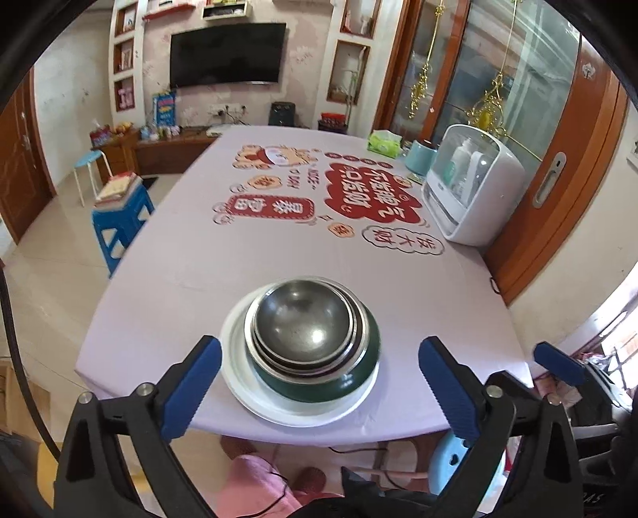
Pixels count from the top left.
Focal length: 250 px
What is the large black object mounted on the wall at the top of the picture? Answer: It is a flat-screen television.
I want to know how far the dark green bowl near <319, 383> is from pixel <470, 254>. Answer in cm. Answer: 54.8 cm
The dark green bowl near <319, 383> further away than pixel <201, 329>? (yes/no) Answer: no
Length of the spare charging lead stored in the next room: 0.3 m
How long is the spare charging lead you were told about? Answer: 0.3 m
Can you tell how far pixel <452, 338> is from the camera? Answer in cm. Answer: 39.0 cm
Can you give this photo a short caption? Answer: A robot's two grippers reach toward a stack of bowls on a table with a pale cloth printed with red Chinese lettering.
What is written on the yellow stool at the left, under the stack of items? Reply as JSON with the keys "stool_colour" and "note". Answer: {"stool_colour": "blue", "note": "The stool at the left with items stacked on it is blue, not yellow, and no writing can be made out on it."}
